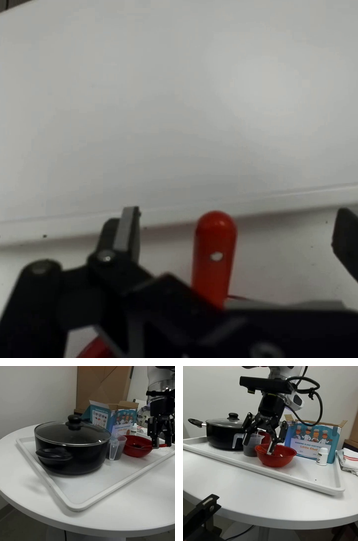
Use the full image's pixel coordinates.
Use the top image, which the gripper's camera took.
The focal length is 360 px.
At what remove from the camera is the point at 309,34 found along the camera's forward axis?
0.827ft

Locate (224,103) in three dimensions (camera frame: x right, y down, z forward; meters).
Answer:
(0.030, -0.051, 0.244)

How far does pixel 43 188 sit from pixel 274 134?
0.16 meters

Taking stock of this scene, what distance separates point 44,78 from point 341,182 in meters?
0.21

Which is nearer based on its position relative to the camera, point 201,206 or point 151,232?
point 201,206

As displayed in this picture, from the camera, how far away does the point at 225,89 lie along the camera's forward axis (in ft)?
0.80

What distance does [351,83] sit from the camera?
253mm

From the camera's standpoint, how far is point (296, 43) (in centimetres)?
25.1

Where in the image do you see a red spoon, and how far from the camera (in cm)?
(213,268), 18.9 cm

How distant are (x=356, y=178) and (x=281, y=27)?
0.11 m

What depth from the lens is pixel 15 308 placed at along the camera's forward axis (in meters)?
0.09

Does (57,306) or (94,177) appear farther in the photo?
(94,177)

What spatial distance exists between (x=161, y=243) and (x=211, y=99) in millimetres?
100

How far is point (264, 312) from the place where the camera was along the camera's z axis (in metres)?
0.10

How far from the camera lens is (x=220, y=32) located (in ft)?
0.81

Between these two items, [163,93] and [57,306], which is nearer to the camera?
[57,306]

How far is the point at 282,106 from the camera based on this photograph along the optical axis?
248 millimetres

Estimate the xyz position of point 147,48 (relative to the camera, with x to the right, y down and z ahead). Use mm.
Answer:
(-21, -86, 241)
